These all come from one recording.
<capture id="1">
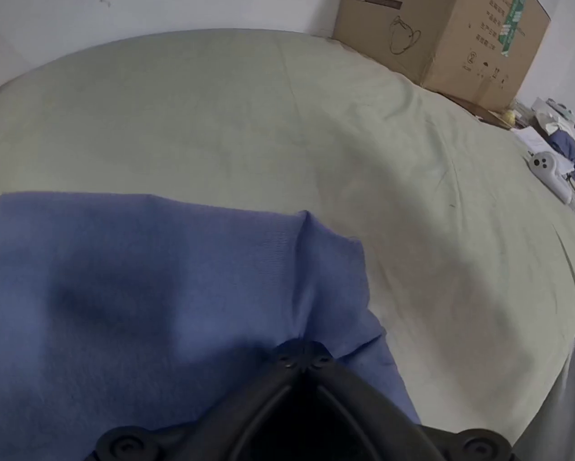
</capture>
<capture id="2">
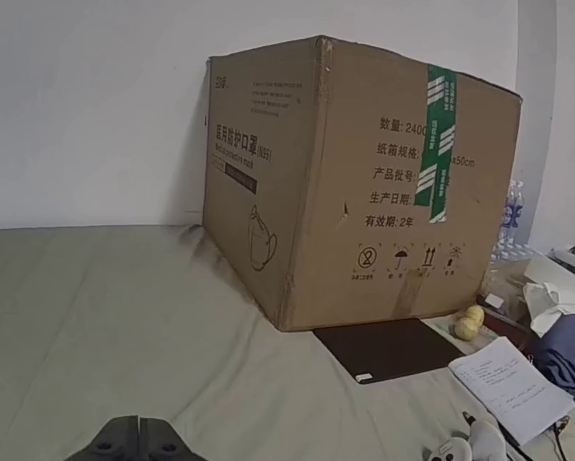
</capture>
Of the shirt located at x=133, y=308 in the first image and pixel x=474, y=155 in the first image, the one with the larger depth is pixel x=474, y=155 in the first image.
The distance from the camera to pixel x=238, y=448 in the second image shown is 17.6in.
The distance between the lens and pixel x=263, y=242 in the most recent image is 32.2in.
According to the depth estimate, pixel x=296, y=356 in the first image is 3.6in from the camera.
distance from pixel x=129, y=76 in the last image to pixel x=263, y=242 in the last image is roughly 24.4in
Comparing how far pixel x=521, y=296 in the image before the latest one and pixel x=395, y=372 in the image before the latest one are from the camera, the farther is pixel x=521, y=296 in the image before the latest one.
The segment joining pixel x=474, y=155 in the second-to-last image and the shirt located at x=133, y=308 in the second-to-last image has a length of 17.7in.
